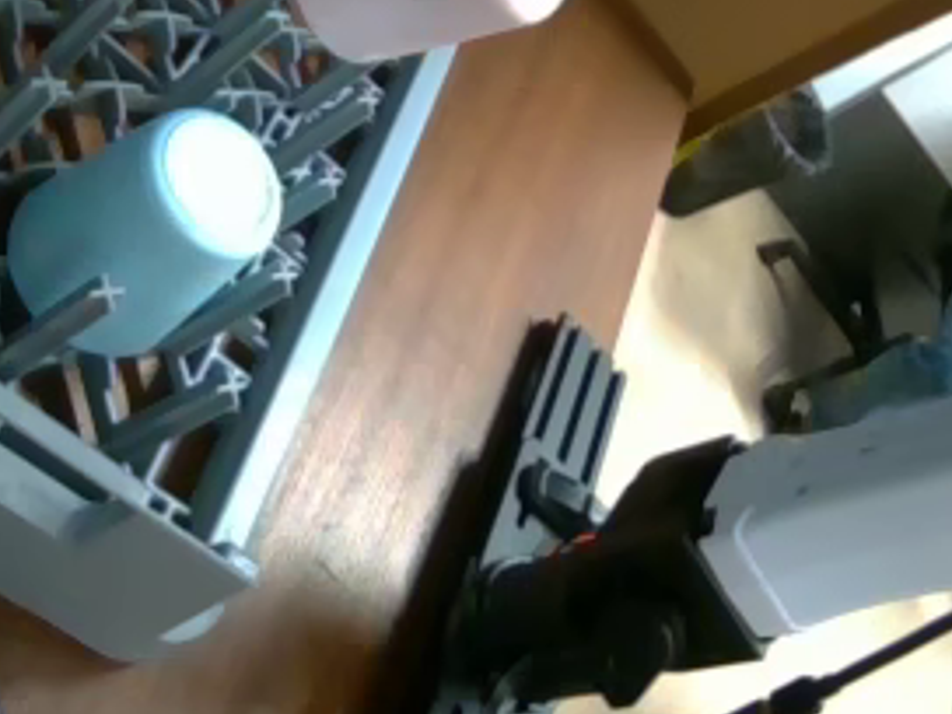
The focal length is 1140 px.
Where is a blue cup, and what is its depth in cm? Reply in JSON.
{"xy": [152, 218], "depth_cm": 37.9}
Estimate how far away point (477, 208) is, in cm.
67.5
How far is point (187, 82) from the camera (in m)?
0.521
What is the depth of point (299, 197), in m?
0.553
